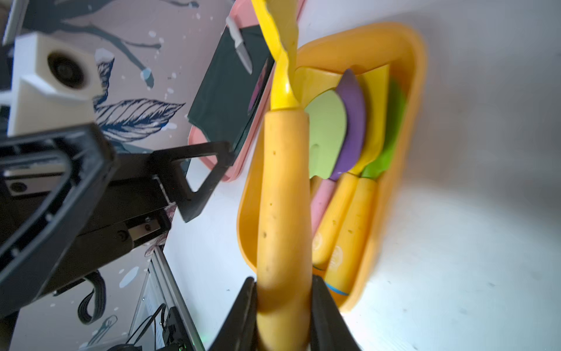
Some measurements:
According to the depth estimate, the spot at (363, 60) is 202 millimetres from the camera.
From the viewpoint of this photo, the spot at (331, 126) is 210 millimetres away.
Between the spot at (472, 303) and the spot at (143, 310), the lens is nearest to the spot at (472, 303).
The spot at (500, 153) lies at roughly 151 millimetres from the camera.
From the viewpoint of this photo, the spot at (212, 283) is 353 millimetres away.
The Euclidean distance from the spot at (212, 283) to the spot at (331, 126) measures 323 millimetres.
